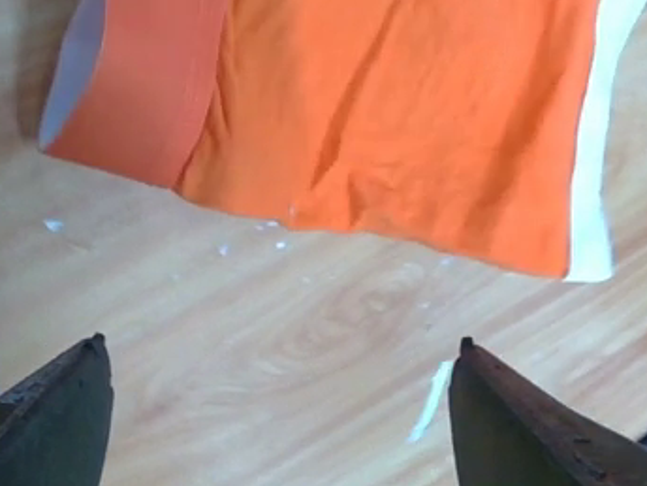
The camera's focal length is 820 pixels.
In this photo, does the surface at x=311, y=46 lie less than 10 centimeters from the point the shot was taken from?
nope
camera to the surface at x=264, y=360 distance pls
24.2 centimeters
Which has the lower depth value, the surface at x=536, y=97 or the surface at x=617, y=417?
the surface at x=536, y=97
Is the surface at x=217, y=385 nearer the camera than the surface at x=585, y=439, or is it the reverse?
the surface at x=585, y=439
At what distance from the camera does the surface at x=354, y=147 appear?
22.0 centimeters
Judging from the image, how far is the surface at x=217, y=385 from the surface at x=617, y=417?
23.0 centimeters
